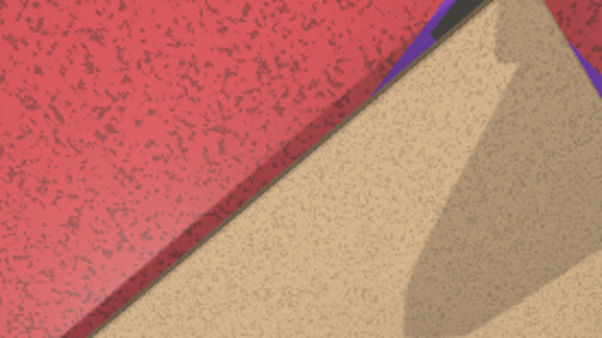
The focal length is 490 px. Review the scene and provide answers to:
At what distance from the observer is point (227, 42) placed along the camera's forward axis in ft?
0.551

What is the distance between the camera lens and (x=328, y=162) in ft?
0.466

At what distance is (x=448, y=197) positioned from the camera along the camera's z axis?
0.455ft

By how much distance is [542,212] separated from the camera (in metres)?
0.135

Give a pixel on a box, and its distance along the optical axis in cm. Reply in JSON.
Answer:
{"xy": [404, 295], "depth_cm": 14.7}

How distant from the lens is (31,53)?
0.583ft

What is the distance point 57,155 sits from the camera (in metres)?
0.184

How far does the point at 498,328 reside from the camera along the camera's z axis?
0.145m
